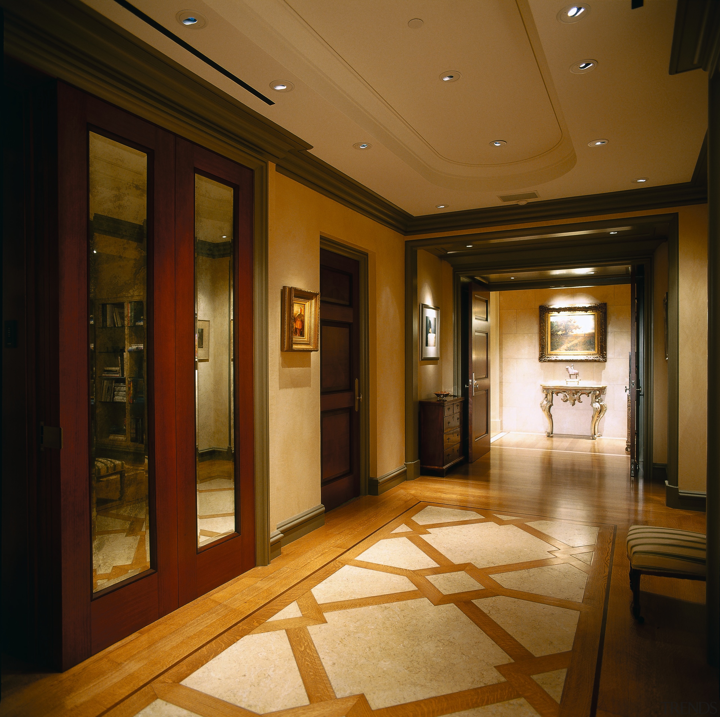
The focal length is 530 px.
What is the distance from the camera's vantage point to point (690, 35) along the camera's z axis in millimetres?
2271

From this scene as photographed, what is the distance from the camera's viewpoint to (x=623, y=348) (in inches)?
338

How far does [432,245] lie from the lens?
578 centimetres

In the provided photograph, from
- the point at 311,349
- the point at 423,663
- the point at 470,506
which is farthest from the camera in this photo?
the point at 470,506

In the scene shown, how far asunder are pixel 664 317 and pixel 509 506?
2803 mm

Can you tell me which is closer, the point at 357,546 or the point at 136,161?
the point at 136,161

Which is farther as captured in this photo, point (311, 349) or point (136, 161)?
point (311, 349)

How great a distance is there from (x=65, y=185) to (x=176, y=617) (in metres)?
2.17

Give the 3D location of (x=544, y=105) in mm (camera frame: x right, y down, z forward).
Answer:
(1204, -1653, 3449)

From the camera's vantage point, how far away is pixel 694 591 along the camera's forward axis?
10.2 feet

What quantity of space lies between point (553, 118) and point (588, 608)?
10.2ft

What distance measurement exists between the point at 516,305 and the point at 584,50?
696cm

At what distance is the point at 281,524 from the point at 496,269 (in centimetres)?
441

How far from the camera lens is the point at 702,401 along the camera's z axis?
468 cm

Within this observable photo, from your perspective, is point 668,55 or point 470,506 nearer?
point 668,55

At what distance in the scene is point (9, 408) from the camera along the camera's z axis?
2.35 m

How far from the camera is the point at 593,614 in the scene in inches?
110

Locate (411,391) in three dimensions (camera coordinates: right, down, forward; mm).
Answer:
(561, 361, 5801)

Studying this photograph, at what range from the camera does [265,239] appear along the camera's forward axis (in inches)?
138

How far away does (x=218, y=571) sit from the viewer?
312 cm

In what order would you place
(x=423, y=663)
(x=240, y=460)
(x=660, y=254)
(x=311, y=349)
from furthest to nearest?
(x=660, y=254)
(x=311, y=349)
(x=240, y=460)
(x=423, y=663)

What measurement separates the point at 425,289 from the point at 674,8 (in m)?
4.03

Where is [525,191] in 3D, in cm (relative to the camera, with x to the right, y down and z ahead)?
(150, -151, 479)
